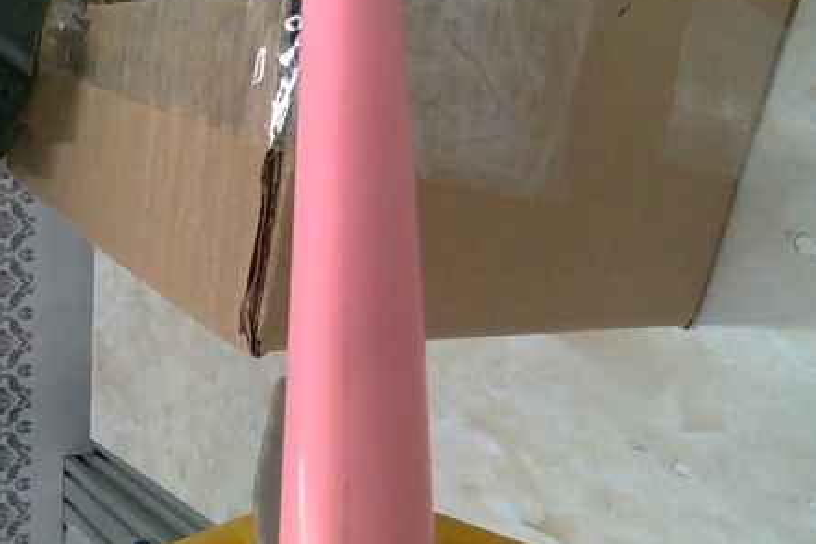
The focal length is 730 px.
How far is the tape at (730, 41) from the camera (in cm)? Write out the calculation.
Physical size ~ 4.6 cm
Edges: (694, 166), (745, 0)
Size in the image = sqrt((745 - 694)**2 + (166 - 0)**2) = 174 px
Depth = focal length * physical size / size in the image = 730 * 4.6 / 174 = 19.3 cm
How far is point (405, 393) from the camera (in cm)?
6.0
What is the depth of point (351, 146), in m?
0.066
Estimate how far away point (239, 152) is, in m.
0.133
